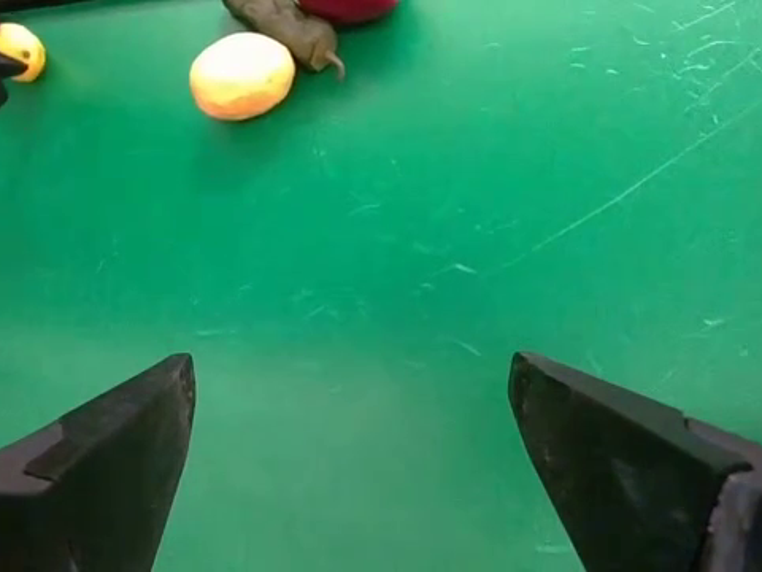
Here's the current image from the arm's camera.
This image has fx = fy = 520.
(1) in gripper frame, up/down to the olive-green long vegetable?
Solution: In the eye-in-hand camera, the up/down gap between the gripper's aim and the olive-green long vegetable is 0.100 m up.
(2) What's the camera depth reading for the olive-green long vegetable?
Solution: From where the picture was taken, the olive-green long vegetable is about 0.371 m away.
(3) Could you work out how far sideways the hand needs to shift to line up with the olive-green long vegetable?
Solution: Laterally, the olive-green long vegetable lies away from the gripper tips by 0.010 m left.
